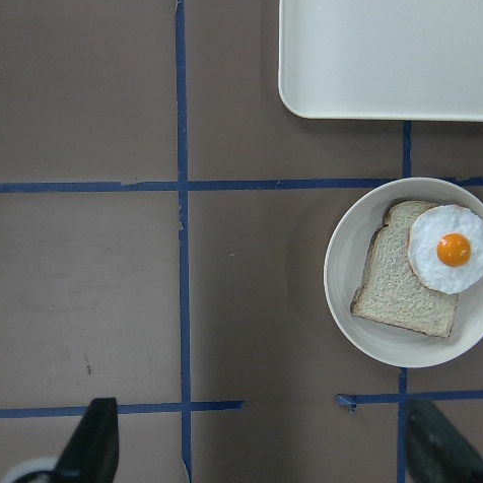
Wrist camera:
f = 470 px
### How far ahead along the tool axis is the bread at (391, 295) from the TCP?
32.8 centimetres.

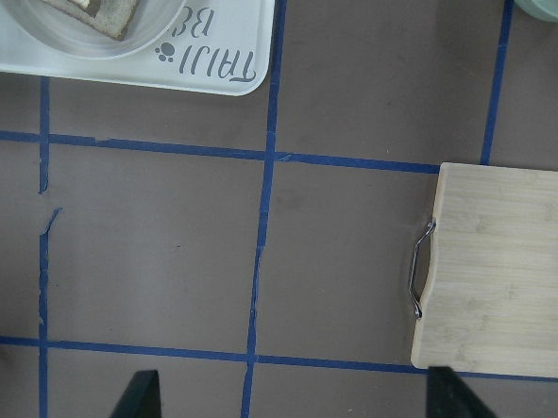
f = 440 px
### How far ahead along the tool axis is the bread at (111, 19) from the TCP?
29.2 centimetres.

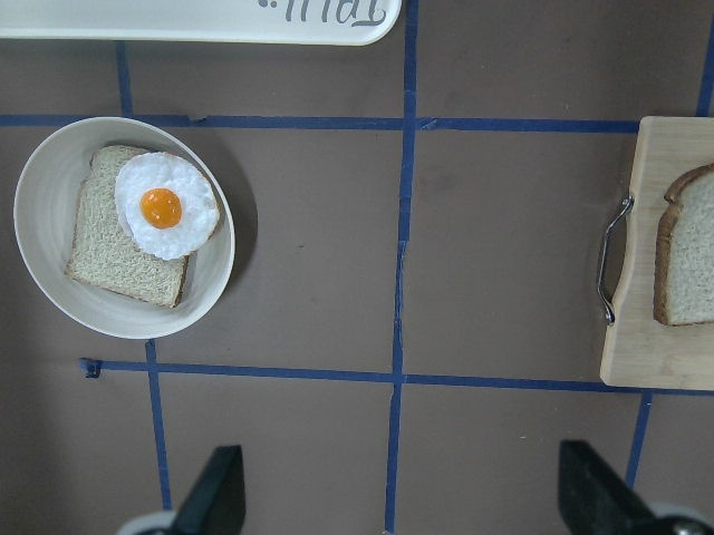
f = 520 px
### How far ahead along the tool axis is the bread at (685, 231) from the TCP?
26.4 centimetres.

